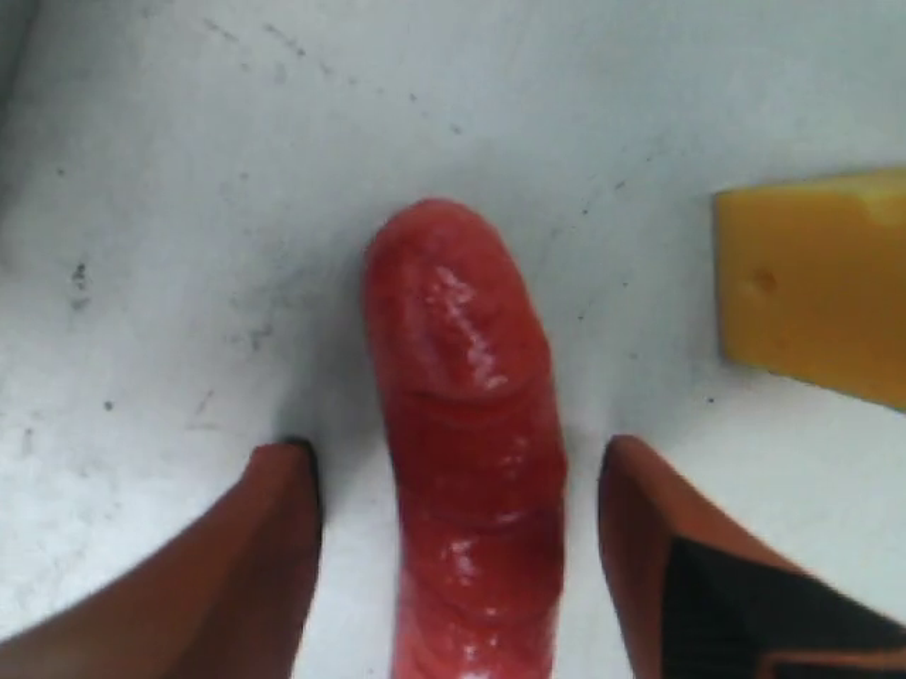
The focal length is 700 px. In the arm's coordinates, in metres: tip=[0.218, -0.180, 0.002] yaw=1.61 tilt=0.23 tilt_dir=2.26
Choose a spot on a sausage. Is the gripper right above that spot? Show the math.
Sausage: pixel (467, 468)
Going straight down, the gripper lands at: (460, 494)
Gap right in the image ≈ -0.003 m
Gap up in the image ≈ 0.012 m
Image right, in the arm's axes = (cos(yaw), sin(yaw)) = (cos(1.61), sin(1.61)) = (-0.039, 0.999)
Image up, in the arm's axes = (-sin(yaw), cos(yaw)) = (-0.999, -0.039)
Move = gap right × image right + gap up × image up = -0.003 × (-0.039, 0.999) + 0.012 × (-0.999, -0.039) = (-0.012, -0.003) m
Target = tip + move = (0.218, -0.180) + (-0.012, -0.003) = (0.206, -0.183) m
Length of the move = √((-0.012)² + (-0.003)²) = 0.012 m
Lined up (within 0.02 m)? 0.012 < 0.02, so yes
